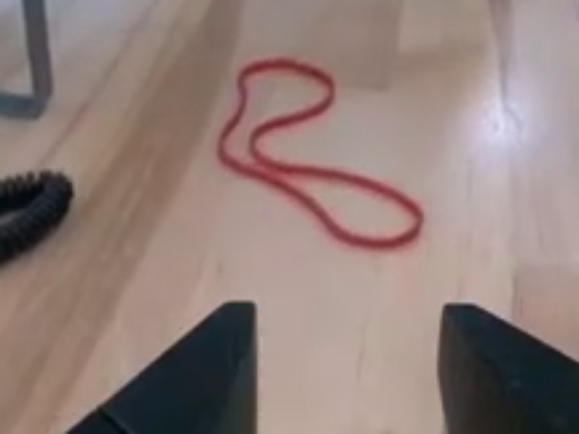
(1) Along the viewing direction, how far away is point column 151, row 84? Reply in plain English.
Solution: I'd estimate 35.3 cm.
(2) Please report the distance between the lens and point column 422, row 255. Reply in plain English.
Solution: Roughly 26.8 cm from the viewpoint.
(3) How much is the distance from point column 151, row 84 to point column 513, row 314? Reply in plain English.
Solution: Around 17.9 cm.
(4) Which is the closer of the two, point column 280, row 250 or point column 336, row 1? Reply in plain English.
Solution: Point column 280, row 250 is nearer.
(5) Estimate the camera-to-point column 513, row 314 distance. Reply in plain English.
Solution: About 24.8 cm.
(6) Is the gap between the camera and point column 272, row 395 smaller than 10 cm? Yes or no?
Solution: No.
